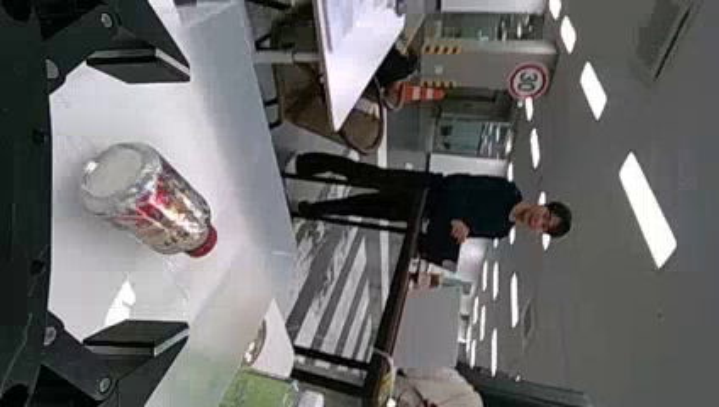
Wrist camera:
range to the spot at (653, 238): 2.90 m
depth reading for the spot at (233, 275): 0.50 m
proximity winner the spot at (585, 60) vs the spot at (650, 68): the spot at (650, 68)
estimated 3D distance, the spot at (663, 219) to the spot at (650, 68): 1.50 m
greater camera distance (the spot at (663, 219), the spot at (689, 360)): the spot at (663, 219)
